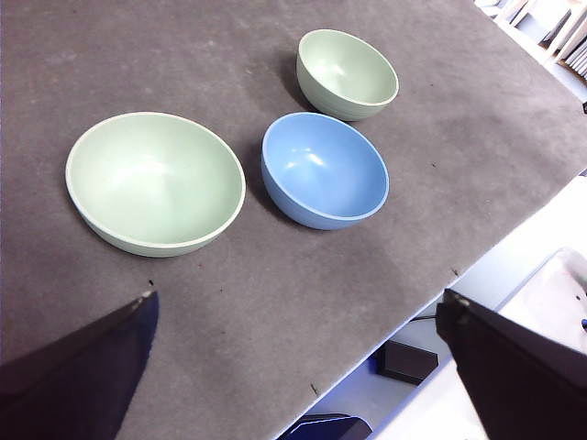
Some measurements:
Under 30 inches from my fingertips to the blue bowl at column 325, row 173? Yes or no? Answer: Yes
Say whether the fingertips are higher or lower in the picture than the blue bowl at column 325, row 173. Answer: Lower
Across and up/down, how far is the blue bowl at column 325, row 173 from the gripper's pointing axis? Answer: 1.1 inches to the right / 1.8 inches down
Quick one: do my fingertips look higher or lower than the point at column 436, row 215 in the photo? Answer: Lower
